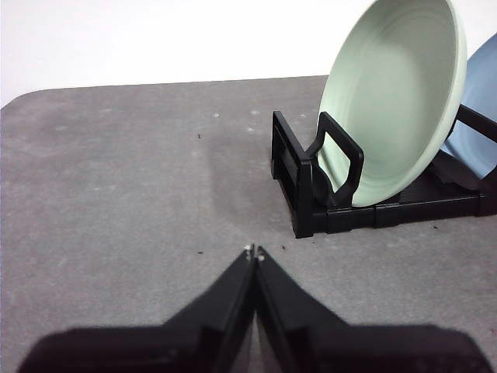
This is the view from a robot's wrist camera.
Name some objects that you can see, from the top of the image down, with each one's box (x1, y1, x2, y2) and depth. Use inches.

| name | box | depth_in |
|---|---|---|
| light green plate | [318, 0, 467, 207] | 13.0 |
| blue plate | [442, 33, 497, 179] | 16.2 |
| black dish rack | [271, 104, 497, 238] | 14.6 |

